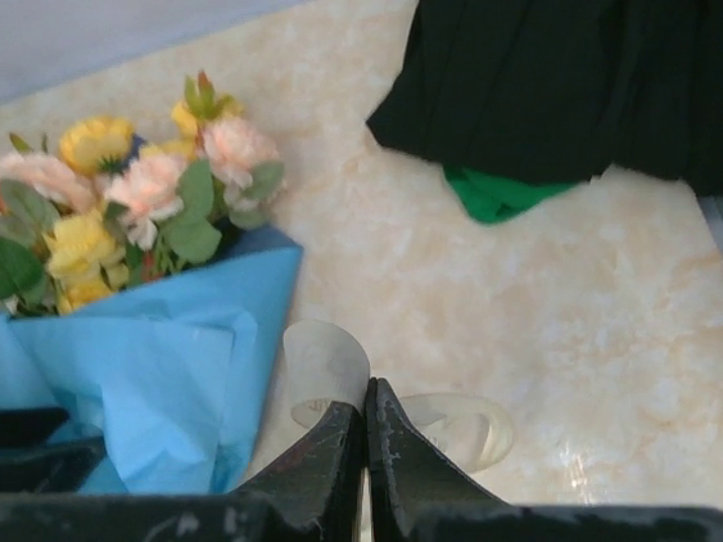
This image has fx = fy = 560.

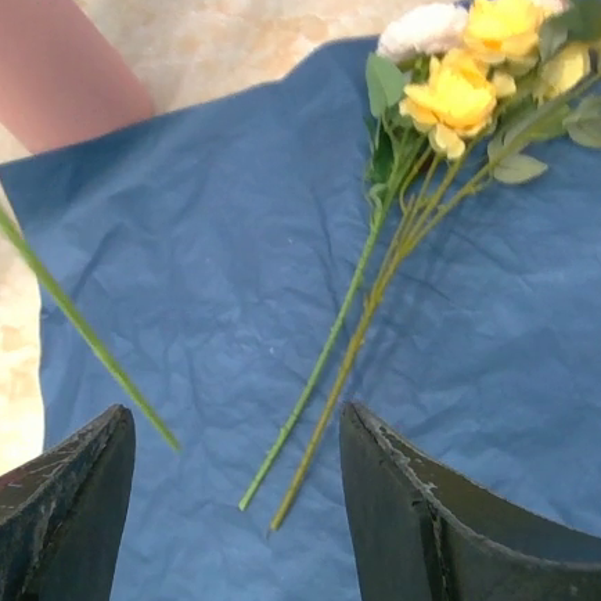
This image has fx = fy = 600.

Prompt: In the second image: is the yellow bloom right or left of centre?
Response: right

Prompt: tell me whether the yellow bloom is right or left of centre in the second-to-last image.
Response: left

